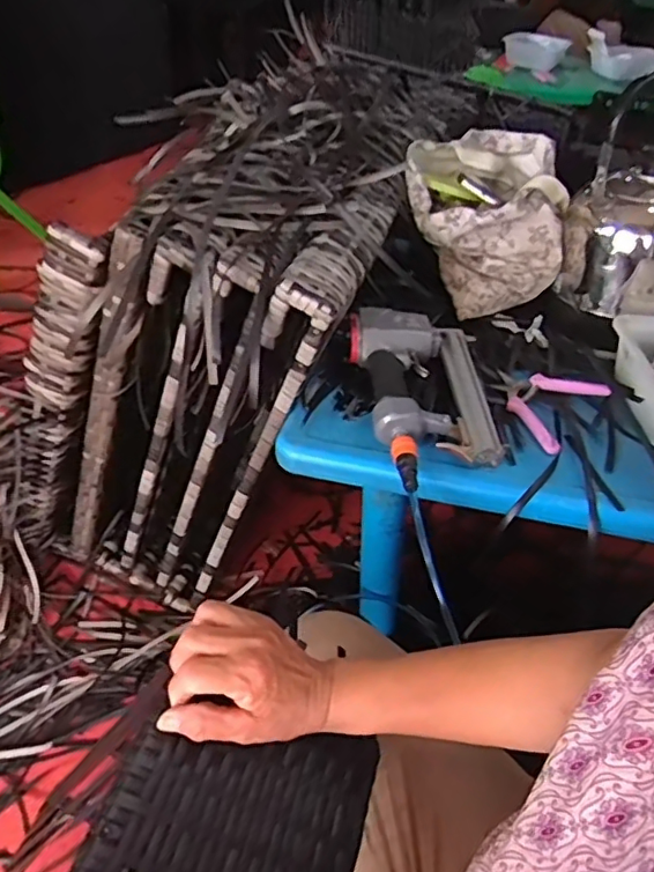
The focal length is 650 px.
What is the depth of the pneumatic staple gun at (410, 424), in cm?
73.9
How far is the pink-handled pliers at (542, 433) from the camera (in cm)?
77.9
